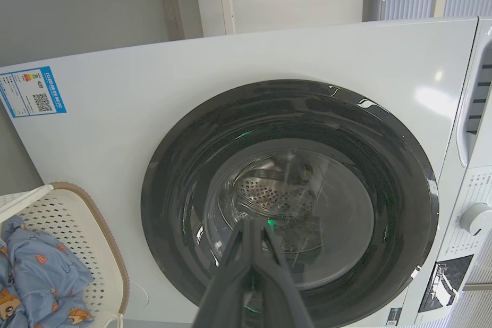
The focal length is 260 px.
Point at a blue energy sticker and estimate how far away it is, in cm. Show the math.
Position in the image: (29, 90)
Endpoints: (26, 70), (33, 115)
Span in the image = √((33 - 26)² + (115 - 70)²) = 46 px
True span ≈ 6.4 cm
Distance from the camera = focal length × true span / span in the image = 260 × 6.4 / 46 = 36.2 cm
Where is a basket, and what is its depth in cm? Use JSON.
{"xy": [58, 210], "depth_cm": 41.6}
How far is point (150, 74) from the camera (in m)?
0.339
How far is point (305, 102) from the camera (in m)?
0.321
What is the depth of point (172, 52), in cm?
32.5
